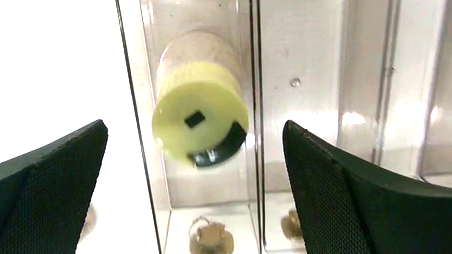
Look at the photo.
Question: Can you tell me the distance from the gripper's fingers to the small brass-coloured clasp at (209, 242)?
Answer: 0.157 meters

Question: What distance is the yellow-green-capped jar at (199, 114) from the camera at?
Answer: 0.142 meters

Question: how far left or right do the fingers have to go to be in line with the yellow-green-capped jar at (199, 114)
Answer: right by 0.003 meters

